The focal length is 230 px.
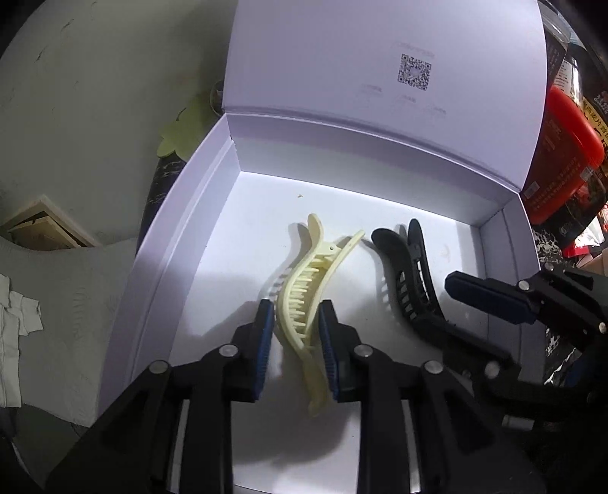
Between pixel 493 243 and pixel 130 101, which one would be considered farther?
pixel 130 101

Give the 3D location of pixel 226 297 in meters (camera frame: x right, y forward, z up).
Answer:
(-0.042, 0.134, -0.033)

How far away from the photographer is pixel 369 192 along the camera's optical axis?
0.541ft

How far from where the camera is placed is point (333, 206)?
0.537ft

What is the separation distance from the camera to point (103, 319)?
1.209 ft

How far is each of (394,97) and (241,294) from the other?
0.484 feet

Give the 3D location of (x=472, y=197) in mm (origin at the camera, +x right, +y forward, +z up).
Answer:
(132, 136, 34)

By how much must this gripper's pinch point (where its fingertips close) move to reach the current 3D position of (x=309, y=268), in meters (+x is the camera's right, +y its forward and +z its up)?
(0.008, -0.004, 0.021)

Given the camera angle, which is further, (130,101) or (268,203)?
(130,101)

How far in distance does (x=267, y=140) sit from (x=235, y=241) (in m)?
0.070

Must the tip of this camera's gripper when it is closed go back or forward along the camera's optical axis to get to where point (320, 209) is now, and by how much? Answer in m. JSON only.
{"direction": "forward", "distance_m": 0.032}

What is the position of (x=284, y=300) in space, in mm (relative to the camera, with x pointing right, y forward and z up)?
(-6, 110, -27)

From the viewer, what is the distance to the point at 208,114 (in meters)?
0.213

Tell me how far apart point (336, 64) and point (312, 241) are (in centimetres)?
10.7

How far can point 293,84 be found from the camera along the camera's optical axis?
4.44 inches

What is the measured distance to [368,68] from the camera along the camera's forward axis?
0.100 meters

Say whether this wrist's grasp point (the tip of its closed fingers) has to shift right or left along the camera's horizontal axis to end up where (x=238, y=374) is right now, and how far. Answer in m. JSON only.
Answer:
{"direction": "left", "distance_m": 0.020}

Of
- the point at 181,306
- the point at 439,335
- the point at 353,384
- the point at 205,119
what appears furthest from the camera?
the point at 205,119

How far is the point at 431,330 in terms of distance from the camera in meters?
0.105

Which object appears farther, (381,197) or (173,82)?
(173,82)

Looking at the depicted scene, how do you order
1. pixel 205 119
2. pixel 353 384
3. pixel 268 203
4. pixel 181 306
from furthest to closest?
pixel 205 119
pixel 268 203
pixel 181 306
pixel 353 384

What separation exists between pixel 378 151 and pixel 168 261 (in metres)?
0.136

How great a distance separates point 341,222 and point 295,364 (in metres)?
0.097

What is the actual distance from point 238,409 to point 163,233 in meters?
0.104

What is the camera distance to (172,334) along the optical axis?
11.5cm

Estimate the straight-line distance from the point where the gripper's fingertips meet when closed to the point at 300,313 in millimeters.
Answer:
18

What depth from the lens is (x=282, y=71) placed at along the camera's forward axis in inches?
4.28
